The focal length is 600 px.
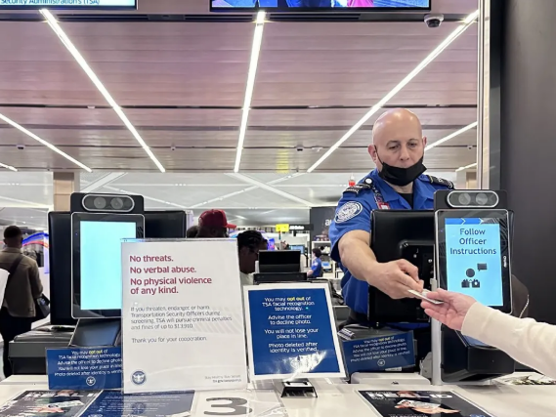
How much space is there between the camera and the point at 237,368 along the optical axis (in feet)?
4.84

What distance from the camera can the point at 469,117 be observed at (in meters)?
7.30

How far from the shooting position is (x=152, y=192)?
17.0 metres

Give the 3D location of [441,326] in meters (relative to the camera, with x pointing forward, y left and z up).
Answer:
(1.69, -0.44, -0.32)

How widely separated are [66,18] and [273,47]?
155 centimetres

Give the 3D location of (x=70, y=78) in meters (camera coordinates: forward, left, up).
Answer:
(5.32, 1.87, 1.17)

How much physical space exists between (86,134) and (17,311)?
3.15 m

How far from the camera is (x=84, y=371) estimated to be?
1.47 metres

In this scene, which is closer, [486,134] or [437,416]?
[437,416]

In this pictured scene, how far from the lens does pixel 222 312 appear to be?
1.49m

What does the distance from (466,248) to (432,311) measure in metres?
0.23

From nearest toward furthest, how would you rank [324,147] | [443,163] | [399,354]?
[399,354], [324,147], [443,163]

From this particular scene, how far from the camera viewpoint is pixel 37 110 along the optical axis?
6.55 m

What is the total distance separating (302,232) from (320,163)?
12711 mm

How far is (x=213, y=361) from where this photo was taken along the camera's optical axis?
4.81 feet

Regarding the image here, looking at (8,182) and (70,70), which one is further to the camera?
(8,182)

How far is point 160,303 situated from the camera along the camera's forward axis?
1462 mm

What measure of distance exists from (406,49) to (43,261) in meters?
6.85

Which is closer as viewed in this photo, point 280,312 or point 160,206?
point 280,312

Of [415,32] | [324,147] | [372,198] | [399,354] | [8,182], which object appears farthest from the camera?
[8,182]

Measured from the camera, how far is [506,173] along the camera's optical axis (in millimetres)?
2875

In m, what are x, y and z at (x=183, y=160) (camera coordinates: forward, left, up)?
(10.49, 1.67, 0.84)

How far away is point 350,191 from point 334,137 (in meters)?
6.28
